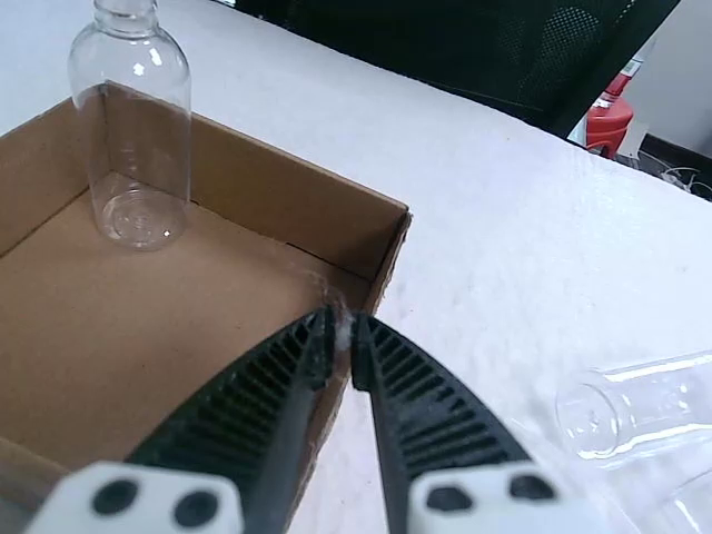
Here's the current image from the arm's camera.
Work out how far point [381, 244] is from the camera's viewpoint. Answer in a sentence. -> It's 0.248m away.
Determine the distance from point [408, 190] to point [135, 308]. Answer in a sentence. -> They're about 0.194m apart.
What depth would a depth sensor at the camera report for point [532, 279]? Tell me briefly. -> About 0.315m.
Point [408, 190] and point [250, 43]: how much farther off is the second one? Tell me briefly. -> By about 0.092m.
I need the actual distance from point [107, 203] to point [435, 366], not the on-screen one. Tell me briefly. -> Looks like 0.175m.
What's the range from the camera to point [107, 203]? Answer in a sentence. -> It's 0.221m away.
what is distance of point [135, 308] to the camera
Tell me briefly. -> Estimated at 0.226m.
